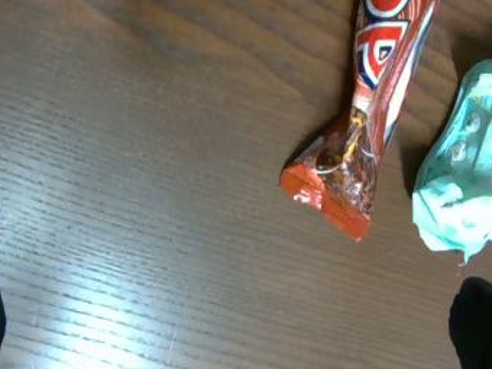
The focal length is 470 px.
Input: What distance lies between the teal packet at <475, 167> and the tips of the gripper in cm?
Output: Approx. 20.1 centimeters.
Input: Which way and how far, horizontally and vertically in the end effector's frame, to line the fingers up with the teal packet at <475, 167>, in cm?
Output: Right by 13.1 centimeters; down by 5.0 centimeters.
